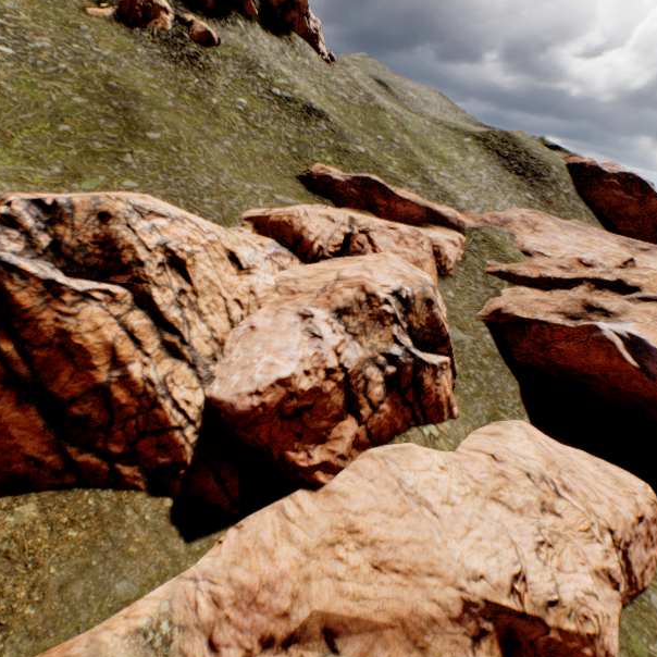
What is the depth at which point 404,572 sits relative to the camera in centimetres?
1364

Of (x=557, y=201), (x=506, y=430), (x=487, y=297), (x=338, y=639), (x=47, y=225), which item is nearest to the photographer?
(x=338, y=639)

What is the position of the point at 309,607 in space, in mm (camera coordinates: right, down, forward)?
(-670, 9789, 12415)

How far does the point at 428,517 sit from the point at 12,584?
48.9 feet

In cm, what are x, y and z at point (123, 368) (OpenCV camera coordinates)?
(-820, 158, 1388)

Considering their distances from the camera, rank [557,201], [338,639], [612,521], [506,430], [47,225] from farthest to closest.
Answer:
[557,201] > [506,430] > [612,521] > [47,225] > [338,639]

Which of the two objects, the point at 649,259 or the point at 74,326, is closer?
the point at 74,326

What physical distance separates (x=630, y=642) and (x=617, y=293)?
87.5 feet

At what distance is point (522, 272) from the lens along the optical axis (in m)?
33.4

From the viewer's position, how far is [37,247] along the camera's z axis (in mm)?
13837

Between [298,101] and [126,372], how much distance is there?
41691 mm

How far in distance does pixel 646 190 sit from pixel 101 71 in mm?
74611

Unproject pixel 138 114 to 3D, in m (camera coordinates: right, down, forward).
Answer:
(-16.89, -19.04, 30.44)

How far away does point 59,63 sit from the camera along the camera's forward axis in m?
31.3

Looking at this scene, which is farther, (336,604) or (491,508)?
(491,508)

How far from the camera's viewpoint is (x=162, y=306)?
1520 centimetres

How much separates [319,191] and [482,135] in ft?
133

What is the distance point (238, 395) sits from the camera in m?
14.5

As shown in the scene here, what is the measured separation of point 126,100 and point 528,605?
44522mm

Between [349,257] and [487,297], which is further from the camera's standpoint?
[487,297]

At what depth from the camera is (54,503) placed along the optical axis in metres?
12.9

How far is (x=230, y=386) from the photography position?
15435mm

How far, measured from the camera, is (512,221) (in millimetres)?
41935
